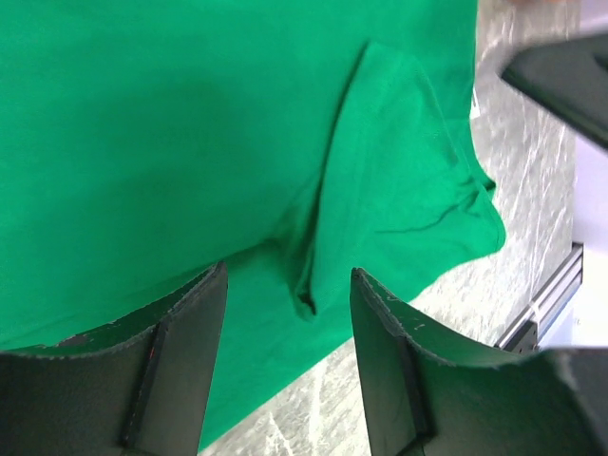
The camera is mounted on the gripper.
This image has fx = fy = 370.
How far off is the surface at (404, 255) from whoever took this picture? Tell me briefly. That's 0.276 metres.
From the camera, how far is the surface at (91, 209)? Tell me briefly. 0.148 metres, roughly.
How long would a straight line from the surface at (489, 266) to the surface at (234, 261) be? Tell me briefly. Straight line: 0.305 metres.
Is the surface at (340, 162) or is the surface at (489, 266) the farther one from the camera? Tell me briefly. That would be the surface at (489, 266).
